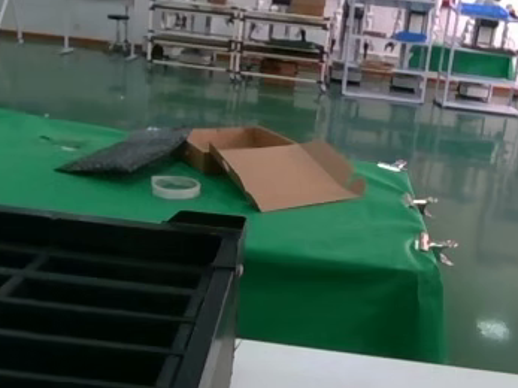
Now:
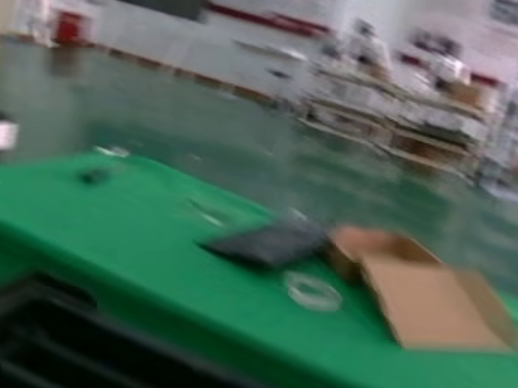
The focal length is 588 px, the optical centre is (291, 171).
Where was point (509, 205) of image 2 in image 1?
[363, 102]
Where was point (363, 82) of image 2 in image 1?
[202, 9]
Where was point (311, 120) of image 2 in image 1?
[158, 57]
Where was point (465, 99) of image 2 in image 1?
[303, 8]
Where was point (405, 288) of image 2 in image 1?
[257, 165]
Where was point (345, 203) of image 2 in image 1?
hidden
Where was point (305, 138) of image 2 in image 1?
[157, 77]
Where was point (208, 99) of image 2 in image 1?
[45, 56]
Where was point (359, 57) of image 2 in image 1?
out of view
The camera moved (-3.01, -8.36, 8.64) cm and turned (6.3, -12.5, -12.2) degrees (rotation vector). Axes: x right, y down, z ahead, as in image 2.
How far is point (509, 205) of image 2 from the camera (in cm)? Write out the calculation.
Same point in image 1: (363, 102)
Lens distortion: small
Without the rotation = (363, 102) rotated by (-6.3, 12.5, 12.2) degrees = (504, 196)
Shift in y = 196 - 205 = -9 px, too small to triangulate
Depth ≈ 629.9 cm
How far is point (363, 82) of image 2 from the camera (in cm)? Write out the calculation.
Same point in image 1: (202, 9)
Lens distortion: small
Without the rotation = (202, 9) rotated by (-6.3, 12.5, 12.2) degrees = (359, 76)
Shift in y = 76 - 82 = -6 px, too small to triangulate
Depth ≈ 695.4 cm
